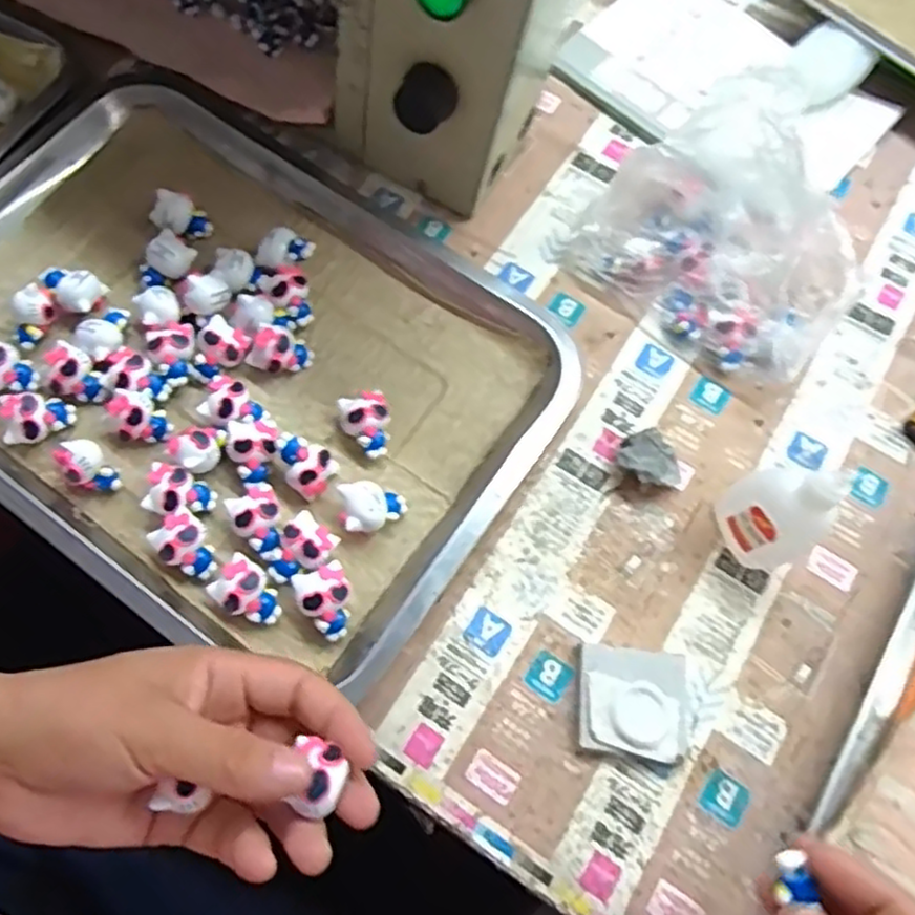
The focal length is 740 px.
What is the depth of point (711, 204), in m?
0.36
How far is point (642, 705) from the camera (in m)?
0.35
